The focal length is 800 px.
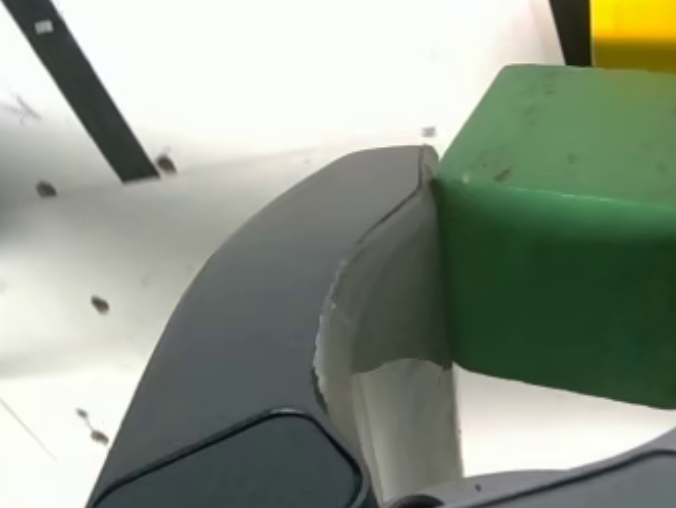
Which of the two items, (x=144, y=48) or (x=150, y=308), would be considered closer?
(x=144, y=48)

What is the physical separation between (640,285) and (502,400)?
259 millimetres

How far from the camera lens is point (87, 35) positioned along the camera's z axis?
299 millimetres

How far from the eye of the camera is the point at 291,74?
282 millimetres

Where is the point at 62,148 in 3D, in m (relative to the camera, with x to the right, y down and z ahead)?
(-0.111, -0.043, 0.340)

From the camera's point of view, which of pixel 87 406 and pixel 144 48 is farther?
pixel 87 406

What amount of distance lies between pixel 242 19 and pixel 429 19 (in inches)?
2.55

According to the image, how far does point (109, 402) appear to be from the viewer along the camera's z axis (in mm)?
457

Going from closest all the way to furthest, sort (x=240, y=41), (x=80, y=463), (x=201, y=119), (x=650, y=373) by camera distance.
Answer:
1. (x=650, y=373)
2. (x=240, y=41)
3. (x=201, y=119)
4. (x=80, y=463)

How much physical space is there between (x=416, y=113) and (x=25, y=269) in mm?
221

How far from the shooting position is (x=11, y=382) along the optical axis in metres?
0.472

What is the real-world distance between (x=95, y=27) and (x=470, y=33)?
0.136m

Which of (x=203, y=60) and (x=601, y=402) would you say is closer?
(x=203, y=60)

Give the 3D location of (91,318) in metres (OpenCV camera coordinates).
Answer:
(-0.119, 0.031, 0.411)

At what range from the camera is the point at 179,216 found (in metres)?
0.345

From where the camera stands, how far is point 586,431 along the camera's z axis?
35.7cm

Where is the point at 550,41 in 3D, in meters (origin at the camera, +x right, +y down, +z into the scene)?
(0.067, -0.067, 0.243)

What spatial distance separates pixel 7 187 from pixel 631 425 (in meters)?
0.293

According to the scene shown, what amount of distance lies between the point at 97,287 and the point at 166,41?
14.8 centimetres

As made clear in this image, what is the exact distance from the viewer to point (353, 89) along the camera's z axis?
27.8cm

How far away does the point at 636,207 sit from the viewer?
104 mm

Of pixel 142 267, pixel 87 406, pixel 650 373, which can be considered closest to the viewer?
pixel 650 373

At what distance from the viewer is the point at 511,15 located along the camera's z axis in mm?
242
